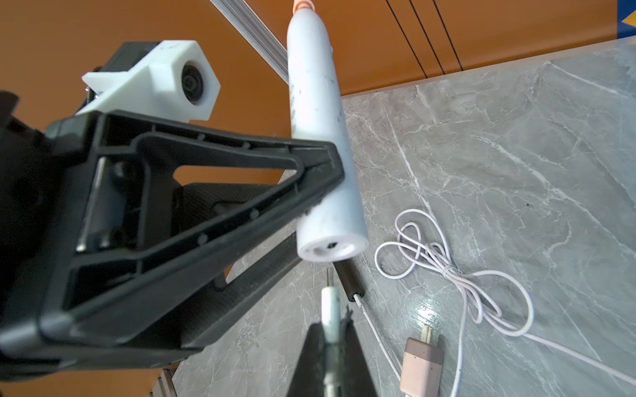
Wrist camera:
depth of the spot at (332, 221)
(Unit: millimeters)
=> Maybe 90 millimeters.
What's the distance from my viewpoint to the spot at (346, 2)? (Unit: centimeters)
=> It's roughly 48.5 centimeters from the lens.
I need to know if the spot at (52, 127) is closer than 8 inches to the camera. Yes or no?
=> Yes
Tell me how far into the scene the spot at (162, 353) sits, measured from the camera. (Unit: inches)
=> 3.9 inches from the camera.
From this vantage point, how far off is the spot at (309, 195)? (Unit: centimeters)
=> It's about 8.8 centimeters away.
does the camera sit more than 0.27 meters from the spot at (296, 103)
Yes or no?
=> No
